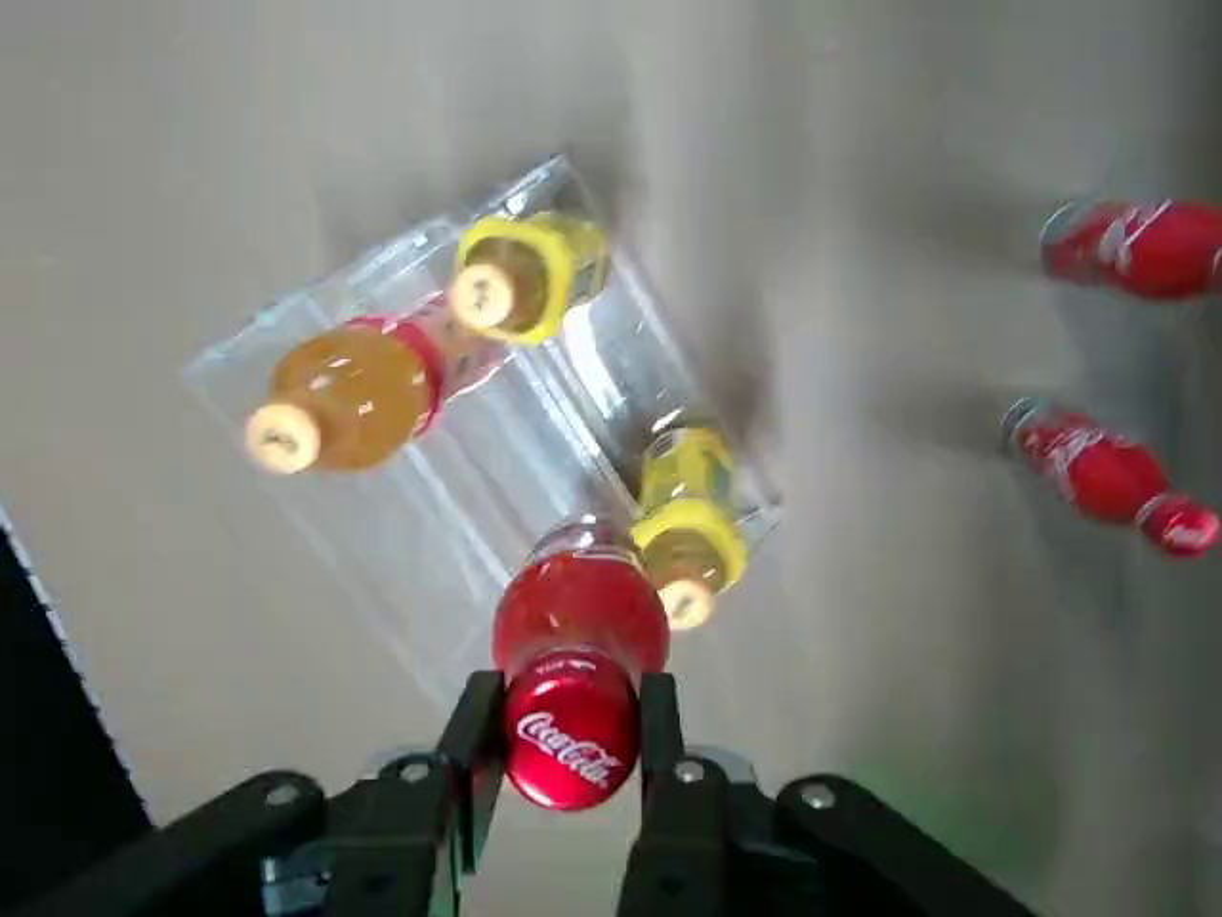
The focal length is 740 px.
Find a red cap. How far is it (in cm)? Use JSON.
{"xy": [568, 728], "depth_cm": 13.3}
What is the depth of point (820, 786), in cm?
10.2
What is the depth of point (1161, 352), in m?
0.51
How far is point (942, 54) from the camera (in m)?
0.47
